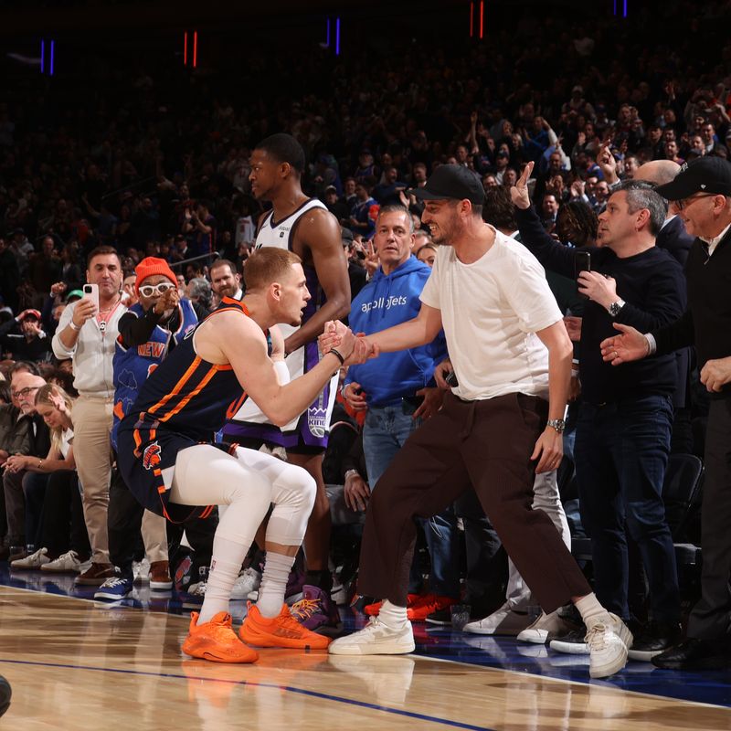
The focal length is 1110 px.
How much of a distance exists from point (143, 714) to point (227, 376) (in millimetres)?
1609

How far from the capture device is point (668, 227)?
17.0 ft

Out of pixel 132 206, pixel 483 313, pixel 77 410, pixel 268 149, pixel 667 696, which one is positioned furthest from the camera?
pixel 132 206

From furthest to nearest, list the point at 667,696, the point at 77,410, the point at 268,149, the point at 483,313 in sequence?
1. the point at 77,410
2. the point at 268,149
3. the point at 483,313
4. the point at 667,696

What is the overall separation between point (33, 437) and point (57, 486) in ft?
2.48

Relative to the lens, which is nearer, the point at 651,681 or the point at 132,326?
the point at 651,681

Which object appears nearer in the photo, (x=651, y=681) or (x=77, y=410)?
(x=651, y=681)

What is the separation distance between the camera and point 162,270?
6.32 meters

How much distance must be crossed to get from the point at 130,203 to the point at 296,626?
563 inches

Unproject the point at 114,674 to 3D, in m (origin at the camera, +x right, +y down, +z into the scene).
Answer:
(-0.83, 1.03, 3.68)

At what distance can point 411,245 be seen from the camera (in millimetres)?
6215

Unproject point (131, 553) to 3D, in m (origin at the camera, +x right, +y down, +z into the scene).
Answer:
(-1.44, 1.15, 6.81)

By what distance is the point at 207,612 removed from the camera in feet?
13.5

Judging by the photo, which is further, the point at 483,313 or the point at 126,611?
the point at 126,611

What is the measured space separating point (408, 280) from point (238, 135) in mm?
13758

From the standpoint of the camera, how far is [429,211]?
441 centimetres

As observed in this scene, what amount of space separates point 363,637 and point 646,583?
156cm

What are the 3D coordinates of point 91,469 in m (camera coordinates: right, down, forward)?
(-1.68, 0.64, 6.82)

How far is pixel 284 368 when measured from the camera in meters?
4.83

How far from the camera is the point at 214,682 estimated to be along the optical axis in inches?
142

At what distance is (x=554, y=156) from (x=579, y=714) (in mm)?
9035

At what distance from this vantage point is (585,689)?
3.69 metres

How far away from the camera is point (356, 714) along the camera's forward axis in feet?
10.5
